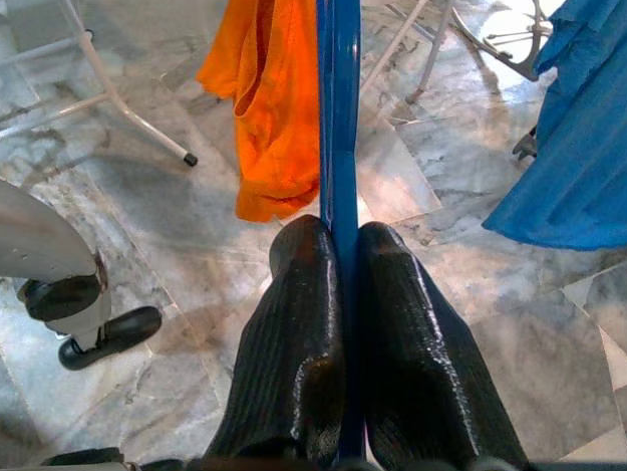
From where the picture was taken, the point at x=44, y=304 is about 45.3 centimetres away.
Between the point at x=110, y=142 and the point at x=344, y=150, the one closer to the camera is the point at x=344, y=150.
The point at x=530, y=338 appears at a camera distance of 93.3 centimetres.
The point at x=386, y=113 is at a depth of 121.3 centimetres.
